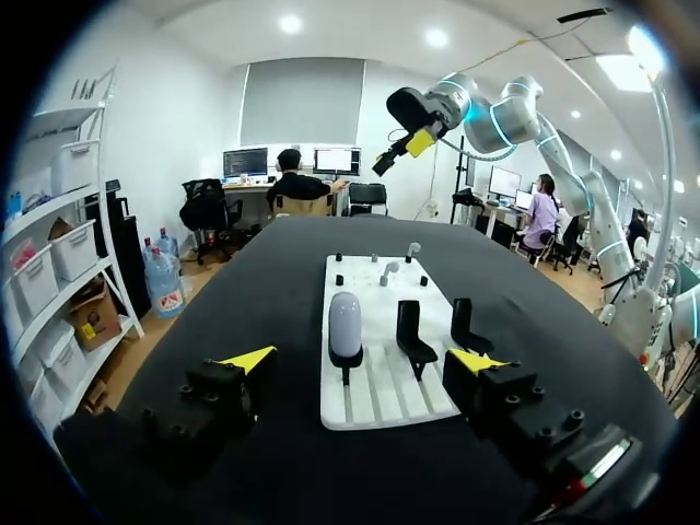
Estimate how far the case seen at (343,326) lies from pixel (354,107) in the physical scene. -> 300.5 cm
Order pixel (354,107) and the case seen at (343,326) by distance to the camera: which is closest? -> the case seen at (343,326)
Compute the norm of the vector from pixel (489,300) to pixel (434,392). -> 20.9 cm
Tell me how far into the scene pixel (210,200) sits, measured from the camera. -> 161.8 cm
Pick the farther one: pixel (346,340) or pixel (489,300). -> pixel (489,300)
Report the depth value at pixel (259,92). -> 214.8 cm
